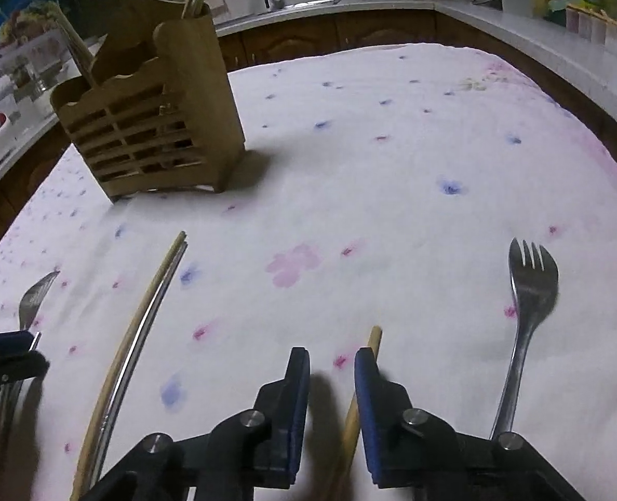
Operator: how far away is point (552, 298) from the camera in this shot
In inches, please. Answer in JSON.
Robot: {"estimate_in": 4.9}
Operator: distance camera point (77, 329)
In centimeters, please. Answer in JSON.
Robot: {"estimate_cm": 17.7}
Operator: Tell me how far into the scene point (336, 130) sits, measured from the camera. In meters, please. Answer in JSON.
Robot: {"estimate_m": 0.272}
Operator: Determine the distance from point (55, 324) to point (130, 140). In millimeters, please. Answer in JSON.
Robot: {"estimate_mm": 157}
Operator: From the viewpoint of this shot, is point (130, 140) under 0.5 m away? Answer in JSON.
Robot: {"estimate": true}
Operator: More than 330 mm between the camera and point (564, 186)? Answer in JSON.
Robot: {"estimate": false}
